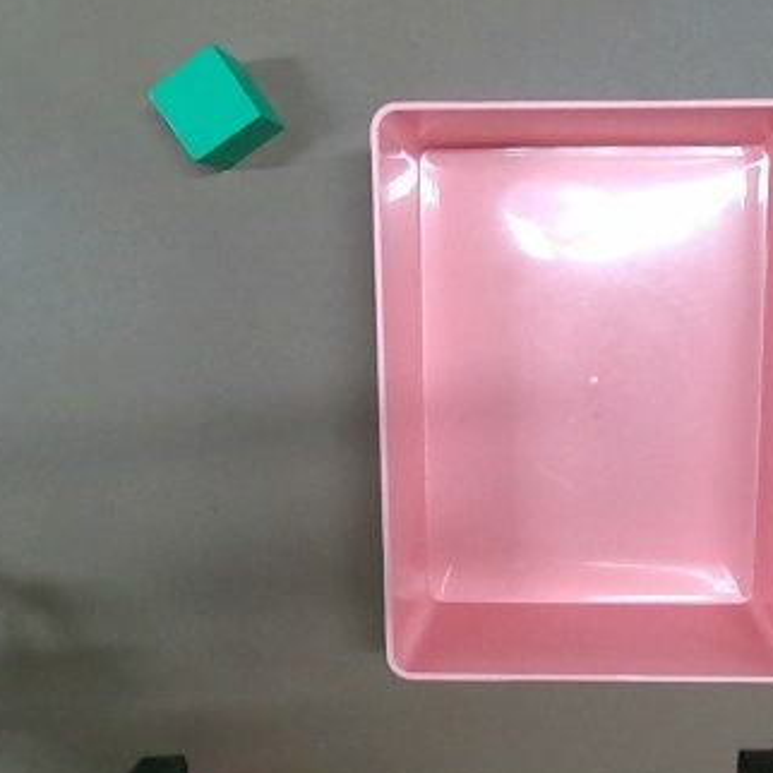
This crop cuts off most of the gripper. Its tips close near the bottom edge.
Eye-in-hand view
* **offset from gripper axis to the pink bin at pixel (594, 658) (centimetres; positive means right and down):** (5.4, 12.2)
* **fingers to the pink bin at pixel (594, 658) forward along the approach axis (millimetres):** 374
